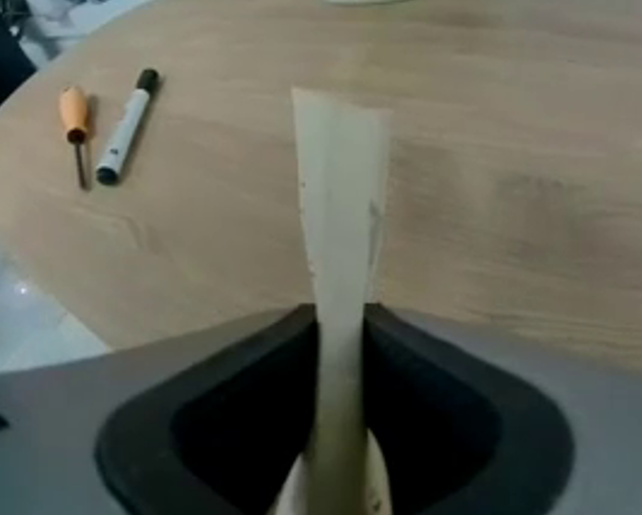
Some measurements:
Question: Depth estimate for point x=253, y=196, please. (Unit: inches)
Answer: The distance between the lens and point x=253, y=196 is 8.6in.

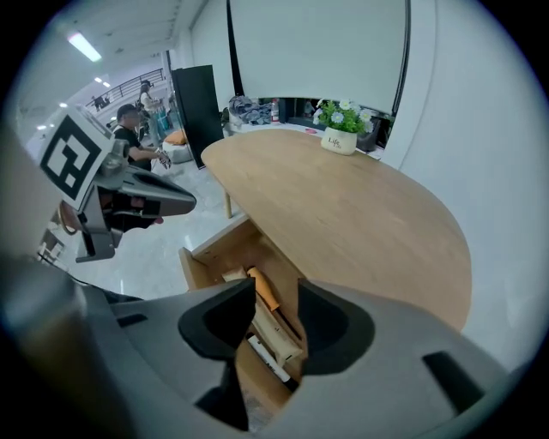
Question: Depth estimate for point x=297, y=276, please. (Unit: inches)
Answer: The distance between the lens and point x=297, y=276 is 9.8in.

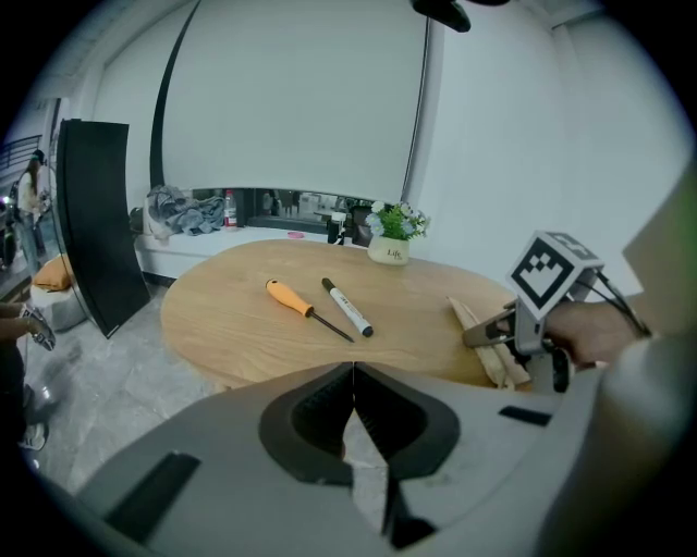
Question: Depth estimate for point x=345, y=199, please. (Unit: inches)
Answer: The distance between the lens and point x=345, y=199 is 31.5in.

